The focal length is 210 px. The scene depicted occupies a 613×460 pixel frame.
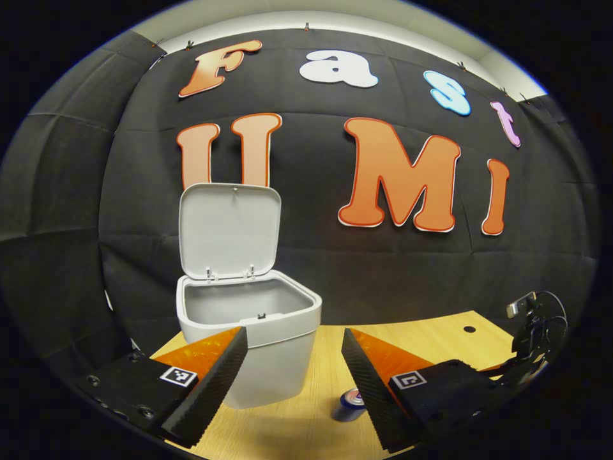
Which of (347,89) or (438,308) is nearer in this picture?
(347,89)

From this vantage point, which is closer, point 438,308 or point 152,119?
point 152,119

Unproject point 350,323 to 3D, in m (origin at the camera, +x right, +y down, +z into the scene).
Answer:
(0.157, 0.363, 0.625)

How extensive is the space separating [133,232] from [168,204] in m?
0.17

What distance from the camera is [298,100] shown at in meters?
0.47

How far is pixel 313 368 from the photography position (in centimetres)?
42.8

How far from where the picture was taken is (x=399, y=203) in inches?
19.79

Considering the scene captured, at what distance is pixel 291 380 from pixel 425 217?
1.828 ft

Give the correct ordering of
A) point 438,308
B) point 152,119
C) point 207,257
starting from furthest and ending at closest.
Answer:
1. point 438,308
2. point 152,119
3. point 207,257

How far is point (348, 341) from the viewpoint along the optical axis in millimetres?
128

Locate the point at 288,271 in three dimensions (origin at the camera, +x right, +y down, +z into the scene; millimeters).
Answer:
(-49, 133, 570)

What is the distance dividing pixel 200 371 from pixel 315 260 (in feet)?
1.63

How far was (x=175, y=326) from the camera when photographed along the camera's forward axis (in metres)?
0.61

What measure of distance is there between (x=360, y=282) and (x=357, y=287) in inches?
0.82

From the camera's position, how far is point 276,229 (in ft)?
1.51

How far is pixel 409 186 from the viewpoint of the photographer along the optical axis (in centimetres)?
48.6

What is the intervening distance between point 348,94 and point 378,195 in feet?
1.15

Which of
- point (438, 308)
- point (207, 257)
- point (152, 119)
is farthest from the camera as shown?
point (438, 308)

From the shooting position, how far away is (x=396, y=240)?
0.54m

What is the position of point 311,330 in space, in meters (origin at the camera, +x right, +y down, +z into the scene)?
(0.010, 0.176, 0.281)

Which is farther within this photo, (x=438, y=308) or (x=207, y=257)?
(x=438, y=308)

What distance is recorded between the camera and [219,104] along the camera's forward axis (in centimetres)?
47.8

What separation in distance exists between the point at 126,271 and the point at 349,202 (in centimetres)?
78.4
